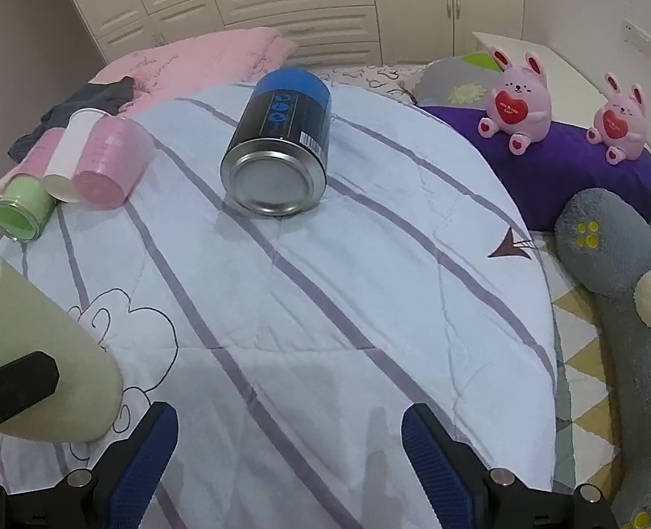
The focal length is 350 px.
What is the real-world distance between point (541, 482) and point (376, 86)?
52.43 inches

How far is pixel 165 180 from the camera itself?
0.908ft

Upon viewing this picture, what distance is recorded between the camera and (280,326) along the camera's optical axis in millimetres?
177

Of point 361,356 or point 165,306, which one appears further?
point 165,306

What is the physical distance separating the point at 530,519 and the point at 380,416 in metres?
0.10

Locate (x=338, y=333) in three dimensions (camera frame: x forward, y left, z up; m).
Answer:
(0.170, -0.006, -0.034)

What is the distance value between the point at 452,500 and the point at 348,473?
0.233ft

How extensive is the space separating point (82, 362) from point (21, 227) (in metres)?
0.26

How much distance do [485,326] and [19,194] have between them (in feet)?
1.34

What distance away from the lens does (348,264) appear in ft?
0.64

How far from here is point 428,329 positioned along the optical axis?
16.6 cm

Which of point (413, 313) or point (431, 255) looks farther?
point (431, 255)

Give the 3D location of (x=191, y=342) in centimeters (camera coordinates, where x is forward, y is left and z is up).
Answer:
(17.7, 7.4, -4.2)

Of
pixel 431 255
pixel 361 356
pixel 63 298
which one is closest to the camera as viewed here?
pixel 361 356

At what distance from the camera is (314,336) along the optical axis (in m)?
0.17

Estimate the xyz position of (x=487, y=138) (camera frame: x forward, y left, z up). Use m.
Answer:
(0.487, -0.260, 0.208)

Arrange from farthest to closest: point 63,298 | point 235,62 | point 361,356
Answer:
point 235,62
point 63,298
point 361,356

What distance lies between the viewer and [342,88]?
326mm

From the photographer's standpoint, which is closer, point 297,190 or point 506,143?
point 297,190

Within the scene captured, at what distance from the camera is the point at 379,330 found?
0.17 metres

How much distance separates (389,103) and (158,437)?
315mm

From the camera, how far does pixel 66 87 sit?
7.224 feet

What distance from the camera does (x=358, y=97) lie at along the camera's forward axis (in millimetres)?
310
